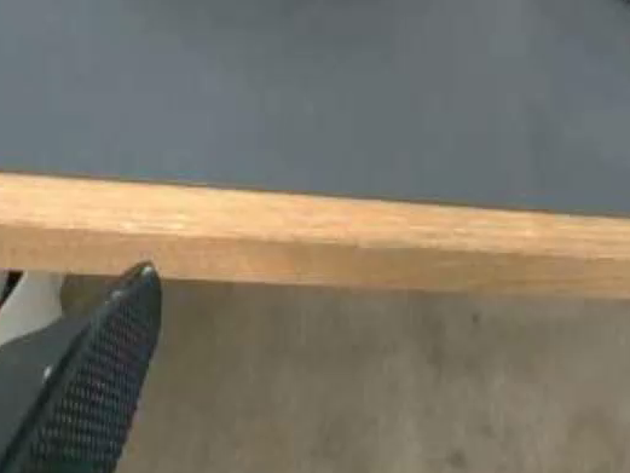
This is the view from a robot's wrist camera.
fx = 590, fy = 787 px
Which of these two is further from the camera: the spot at pixel column 127, row 357, the spot at pixel column 383, row 206?
spot at pixel column 383, row 206
Check whether the distance from the camera to the spot at pixel column 366, row 353 exceeds 60 inches. Return a boolean.
false
Depth reading at the spot at pixel column 608, row 341? I need it in inches. A rough figure will do. Number only.
46
In this photo, does the spot at pixel column 380, row 437 lie less than 80 inches from the point the shot was taken from? Return a boolean.
true
Check: the spot at pixel column 238, row 298 nearer than 70 inches to camera? Return a boolean.
true
What is the depth value of the spot at pixel column 445, row 21? I need it in inches. A rough figure will do. Number only.
13
